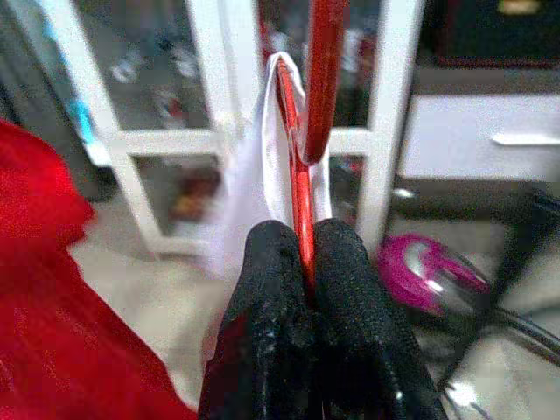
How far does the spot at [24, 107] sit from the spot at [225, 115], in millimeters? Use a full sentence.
Between the spot at [225, 115] and the spot at [24, 107], the distance is 694 mm.
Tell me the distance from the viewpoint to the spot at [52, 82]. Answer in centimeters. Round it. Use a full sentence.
The range from the camera to the spot at [52, 82] is 106 cm.
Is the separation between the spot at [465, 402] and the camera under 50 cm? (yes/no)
no
